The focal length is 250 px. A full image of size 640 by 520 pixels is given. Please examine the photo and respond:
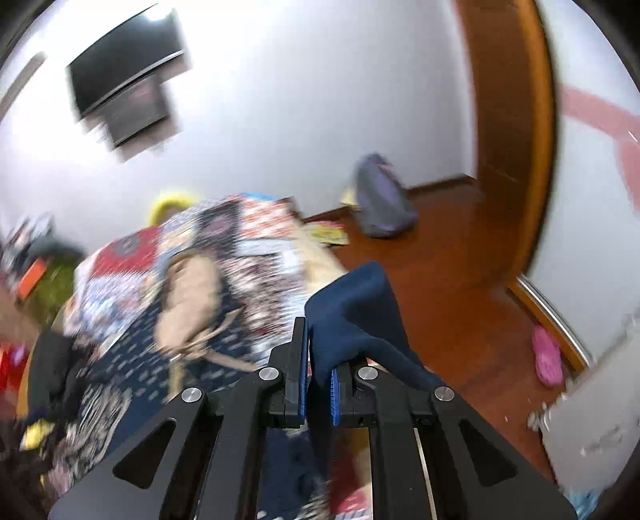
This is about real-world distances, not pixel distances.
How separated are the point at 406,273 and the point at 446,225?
483 millimetres

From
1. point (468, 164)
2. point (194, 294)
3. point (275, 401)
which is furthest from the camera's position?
point (468, 164)

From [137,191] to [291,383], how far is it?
5.140ft

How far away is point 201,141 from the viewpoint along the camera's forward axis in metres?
1.113

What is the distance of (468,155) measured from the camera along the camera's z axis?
4.857 feet

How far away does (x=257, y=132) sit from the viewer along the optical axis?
1163 mm

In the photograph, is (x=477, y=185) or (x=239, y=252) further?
(x=477, y=185)

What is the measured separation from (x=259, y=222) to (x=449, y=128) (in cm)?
156.9

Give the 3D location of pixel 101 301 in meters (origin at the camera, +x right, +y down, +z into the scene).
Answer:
(-0.601, 0.102, 0.505)

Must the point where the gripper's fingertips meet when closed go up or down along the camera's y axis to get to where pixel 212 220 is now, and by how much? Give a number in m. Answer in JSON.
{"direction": "up", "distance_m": 0.167}

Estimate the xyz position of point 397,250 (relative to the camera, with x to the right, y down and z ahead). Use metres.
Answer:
(0.441, -0.078, 1.233)

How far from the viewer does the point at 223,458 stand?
0.143ft

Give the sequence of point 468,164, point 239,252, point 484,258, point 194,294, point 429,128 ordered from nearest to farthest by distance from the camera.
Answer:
point 194,294
point 239,252
point 484,258
point 429,128
point 468,164

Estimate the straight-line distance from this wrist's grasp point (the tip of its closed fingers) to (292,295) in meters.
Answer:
0.358

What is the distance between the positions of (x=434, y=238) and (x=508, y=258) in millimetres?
447

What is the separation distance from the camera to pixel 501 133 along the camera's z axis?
1055 millimetres

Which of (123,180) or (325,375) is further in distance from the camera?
(123,180)

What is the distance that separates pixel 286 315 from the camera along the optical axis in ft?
1.507

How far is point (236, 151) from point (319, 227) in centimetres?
67.1

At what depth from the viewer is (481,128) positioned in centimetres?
120.6

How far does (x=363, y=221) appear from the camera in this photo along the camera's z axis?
1.346m

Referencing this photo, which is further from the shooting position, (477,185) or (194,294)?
(477,185)

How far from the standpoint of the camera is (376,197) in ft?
4.206

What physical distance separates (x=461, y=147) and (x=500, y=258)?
3.227ft

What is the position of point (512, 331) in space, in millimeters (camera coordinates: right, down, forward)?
(779, 259, 705)

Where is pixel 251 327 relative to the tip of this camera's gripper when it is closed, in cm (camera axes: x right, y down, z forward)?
(-10.8, 7.2, 28.6)

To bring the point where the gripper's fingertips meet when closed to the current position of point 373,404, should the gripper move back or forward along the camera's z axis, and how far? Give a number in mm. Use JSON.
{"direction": "back", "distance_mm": 61}
